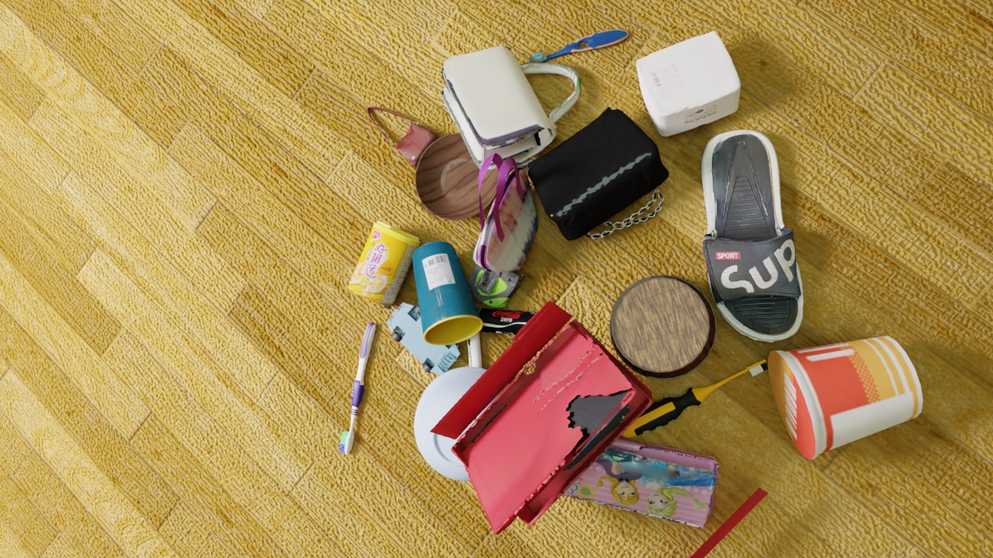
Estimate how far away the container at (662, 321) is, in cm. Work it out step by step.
Opposite edges: (609, 327), (715, 327)
Real size: about 12.3 cm
Apparent size = 715 - 609 = 106 px
Focal length: about 710 px
Distance = focal length * real size / apparent size = 710 * 12.3 / 106 = 82.4 cm
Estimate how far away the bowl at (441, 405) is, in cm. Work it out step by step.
Opposite edges: (465, 366), (447, 478)
Real size: about 14.4 cm
Apparent size = sqrt((465 - 447)^2 + (478 - 366)^2) = 113 px
Distance = focal length * real size / apparent size = 710 * 14.4 / 113 = 90.5 cm
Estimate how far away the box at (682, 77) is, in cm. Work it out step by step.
Opposite edges: (643, 100), (735, 68)
Real size: about 12.3 cm
Apparent size = sqrt((735 - 643)^2 + (100 - 68)^2) = 97 px
Distance = focal length * real size / apparent size = 710 * 12.3 / 97 = 90.0 cm
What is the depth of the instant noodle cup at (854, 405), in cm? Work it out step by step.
Opposite edges: (778, 411), (909, 357)
Real size: about 15.8 cm
Apparent size = sqrt((909 - 778)^2 + (411 - 357)^2) = 142 px
Distance = focal length * real size / apparent size = 710 * 15.8 / 142 = 79.0 cm
